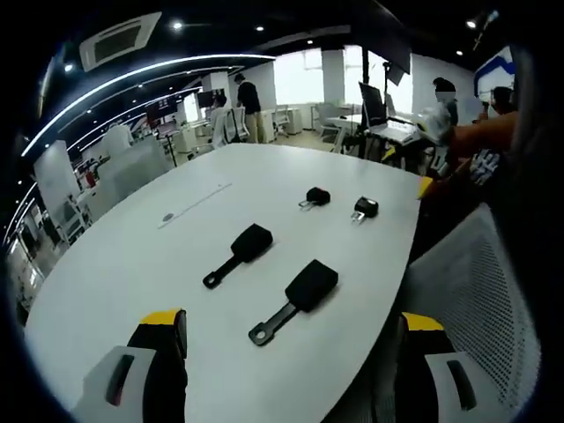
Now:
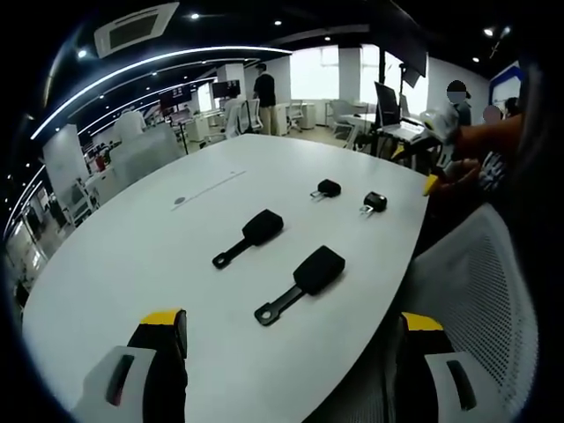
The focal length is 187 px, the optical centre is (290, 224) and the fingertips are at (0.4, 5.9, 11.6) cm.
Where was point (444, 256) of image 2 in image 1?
[441, 261]
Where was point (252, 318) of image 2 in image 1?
[246, 338]
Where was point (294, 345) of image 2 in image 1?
[291, 364]
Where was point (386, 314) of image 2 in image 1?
[384, 326]
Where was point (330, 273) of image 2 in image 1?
[324, 288]
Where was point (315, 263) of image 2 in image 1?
[307, 279]
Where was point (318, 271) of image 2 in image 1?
[311, 287]
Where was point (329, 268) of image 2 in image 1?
[322, 283]
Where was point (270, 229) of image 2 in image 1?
[260, 245]
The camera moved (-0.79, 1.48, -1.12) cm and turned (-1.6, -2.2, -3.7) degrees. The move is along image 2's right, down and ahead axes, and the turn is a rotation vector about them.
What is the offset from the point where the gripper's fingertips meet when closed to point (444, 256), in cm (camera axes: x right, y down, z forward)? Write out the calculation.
In image 1: (441, 261)
Lens distortion: too large to triangulate
Depth ≈ 21.4 cm
Right of the camera ≈ 23.9 cm
Down from the camera ≈ 5.1 cm
From the fingertips = (right, down, depth) - fingertips = (23.9, 5.1, 21.4) - (0.4, 5.9, 11.6) = (23.5, -0.8, 9.8) cm
Between the fingers? no
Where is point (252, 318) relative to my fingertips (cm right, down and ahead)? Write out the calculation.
In image 1: (246, 338)
Lens distortion: too large to triangulate
Depth ≈ 23.9 cm
Right of the camera ≈ -5.4 cm
Down from the camera ≈ 13.5 cm
From the fingertips = (right, down, depth) - fingertips = (-5.4, 13.5, 23.9) - (0.4, 5.9, 11.6) = (-5.8, 7.6, 12.3) cm
Between the fingers? no
